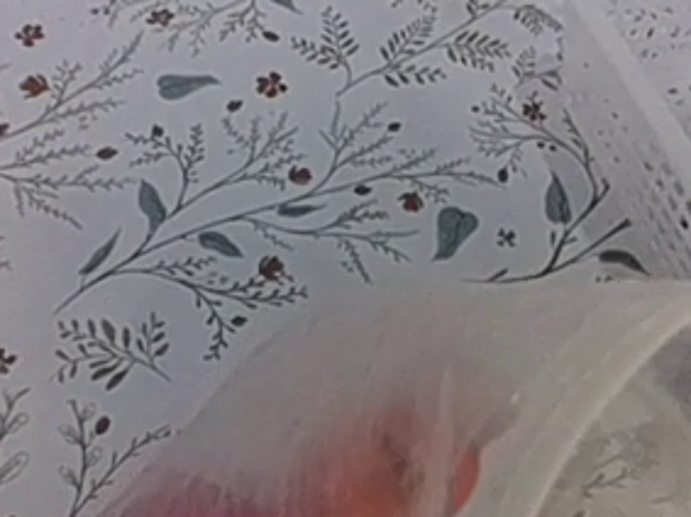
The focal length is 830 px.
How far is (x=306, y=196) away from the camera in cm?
40.1

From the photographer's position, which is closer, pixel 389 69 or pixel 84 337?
pixel 84 337

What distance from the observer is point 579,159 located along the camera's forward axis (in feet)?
1.423

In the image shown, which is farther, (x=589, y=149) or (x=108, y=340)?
(x=589, y=149)

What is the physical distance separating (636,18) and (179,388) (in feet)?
1.003

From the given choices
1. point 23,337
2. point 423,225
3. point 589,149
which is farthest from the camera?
point 589,149

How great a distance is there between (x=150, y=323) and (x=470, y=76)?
0.222 m

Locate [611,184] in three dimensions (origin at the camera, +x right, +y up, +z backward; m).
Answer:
(0.138, 0.041, -0.418)

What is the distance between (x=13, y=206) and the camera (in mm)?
383

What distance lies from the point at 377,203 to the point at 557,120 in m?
0.120

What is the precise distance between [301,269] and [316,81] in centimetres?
11.5

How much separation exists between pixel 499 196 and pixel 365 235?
0.074m

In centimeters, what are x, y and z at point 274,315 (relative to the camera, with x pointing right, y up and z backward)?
(-3.1, -2.5, -36.7)

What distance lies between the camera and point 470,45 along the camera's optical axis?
0.466 metres

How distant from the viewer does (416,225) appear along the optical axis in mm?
400

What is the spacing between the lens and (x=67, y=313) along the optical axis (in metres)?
0.358

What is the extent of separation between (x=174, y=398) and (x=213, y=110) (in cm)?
15.5

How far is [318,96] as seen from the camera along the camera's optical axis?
43.4cm

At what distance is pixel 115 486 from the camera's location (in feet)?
1.057

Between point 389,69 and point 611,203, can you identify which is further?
point 389,69

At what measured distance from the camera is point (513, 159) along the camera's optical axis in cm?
42.7

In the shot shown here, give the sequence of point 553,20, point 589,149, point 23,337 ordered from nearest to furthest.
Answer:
1. point 23,337
2. point 589,149
3. point 553,20

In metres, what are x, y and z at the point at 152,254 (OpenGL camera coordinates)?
(-0.089, 0.003, -0.377)
